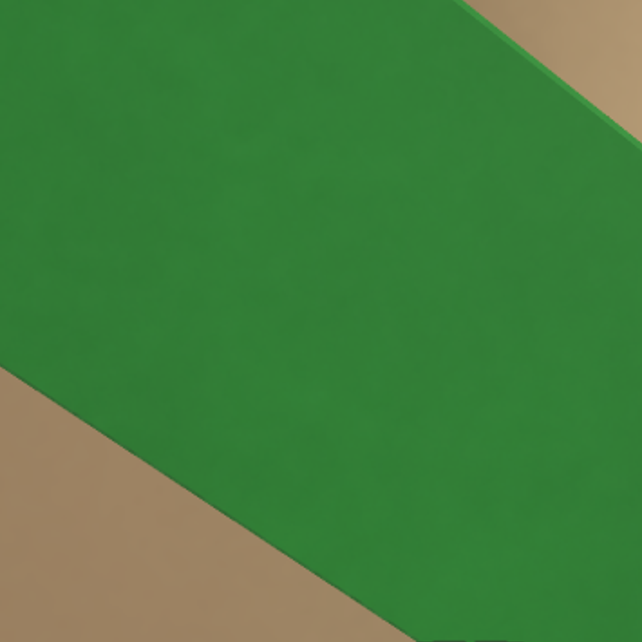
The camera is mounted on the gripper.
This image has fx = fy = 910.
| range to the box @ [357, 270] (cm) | 10.7 |
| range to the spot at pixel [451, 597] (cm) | 11.5 |
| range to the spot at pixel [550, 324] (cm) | 10.7 |
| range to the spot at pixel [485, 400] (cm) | 10.9 |
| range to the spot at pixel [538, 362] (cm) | 10.8 |
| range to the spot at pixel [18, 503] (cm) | 14.5 |
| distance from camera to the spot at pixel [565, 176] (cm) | 10.3 |
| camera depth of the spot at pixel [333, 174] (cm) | 10.4 |
